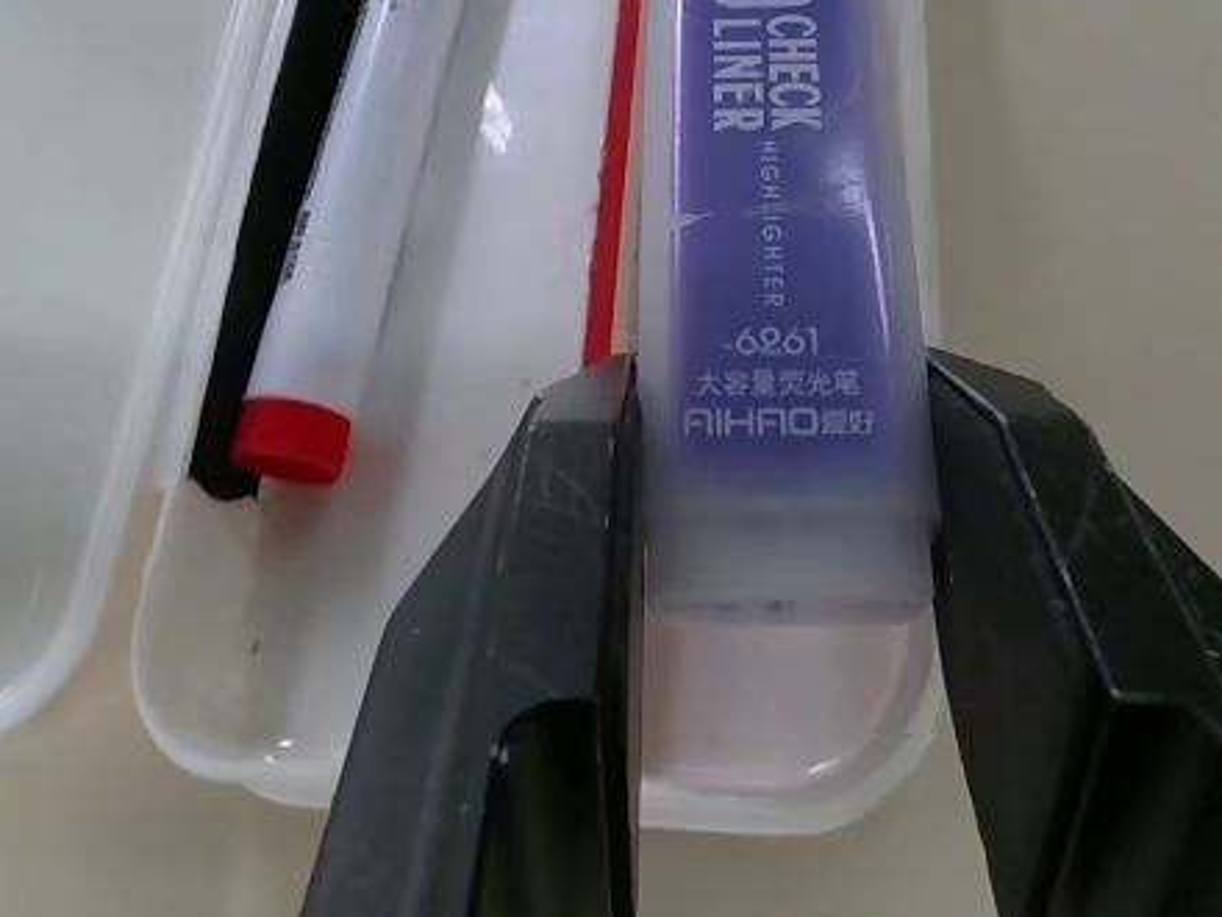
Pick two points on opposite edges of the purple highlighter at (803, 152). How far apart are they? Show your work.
Physical size: about 2.4 cm
Edge pixels: (644, 159), (897, 148)
Size in pixels = sqrt((897 - 644)^2 + (159 - 148)^2) = 253 px
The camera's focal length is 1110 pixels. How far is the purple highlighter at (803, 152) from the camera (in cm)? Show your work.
Distance = focal length * physical size / size in pixels = 1110 * 2.4 / 253 = 10.5 cm
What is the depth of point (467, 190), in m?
0.153
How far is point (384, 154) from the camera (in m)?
0.149
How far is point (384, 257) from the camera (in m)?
0.146
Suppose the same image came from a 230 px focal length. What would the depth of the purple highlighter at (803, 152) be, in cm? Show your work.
Distance = focal length * physical size / size in pixels = 230 * 2.4 / 253 = 2.2 cm
